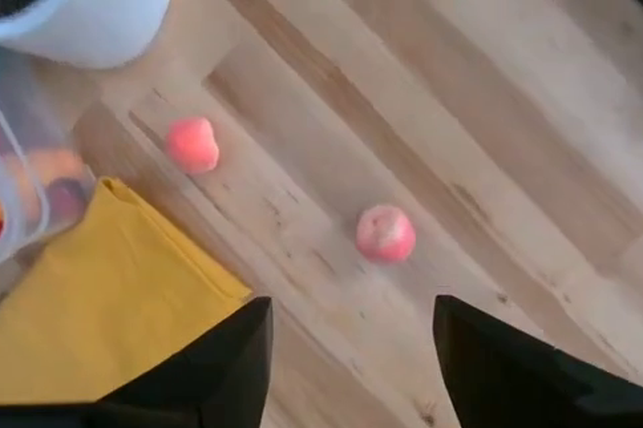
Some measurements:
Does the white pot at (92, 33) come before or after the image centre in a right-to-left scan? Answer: after
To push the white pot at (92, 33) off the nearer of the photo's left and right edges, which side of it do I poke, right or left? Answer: right
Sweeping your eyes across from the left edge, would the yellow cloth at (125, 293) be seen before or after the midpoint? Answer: before
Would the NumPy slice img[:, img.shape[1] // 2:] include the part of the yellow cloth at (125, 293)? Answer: no
